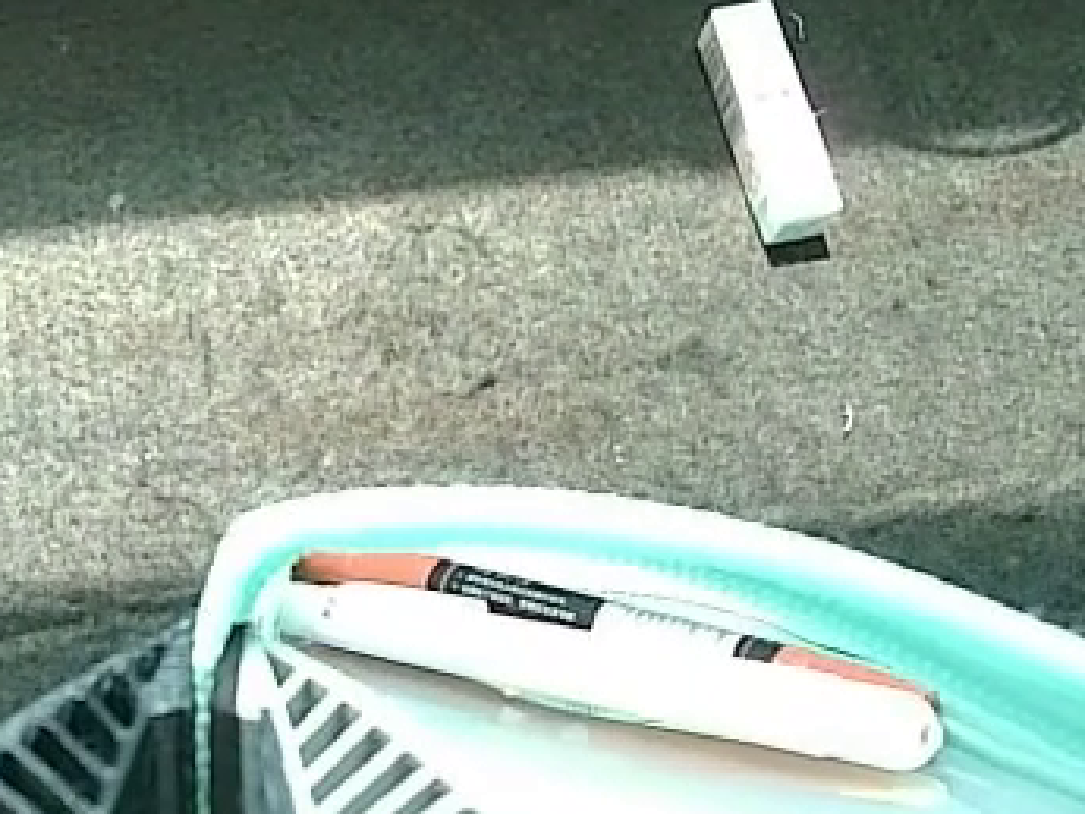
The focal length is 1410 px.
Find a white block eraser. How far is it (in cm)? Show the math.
Location: (768, 124)
Edges: (732, 7), (807, 234)
Size in the image = sqrt((807 - 732)^2 + (234 - 7)^2) = 239 px
Real size: about 5.5 cm
Distance = focal length * real size / size in the image = 1410 * 5.5 / 239 = 32.4 cm
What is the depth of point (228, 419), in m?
0.31
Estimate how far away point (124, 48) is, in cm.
32.8
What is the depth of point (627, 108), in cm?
32.3
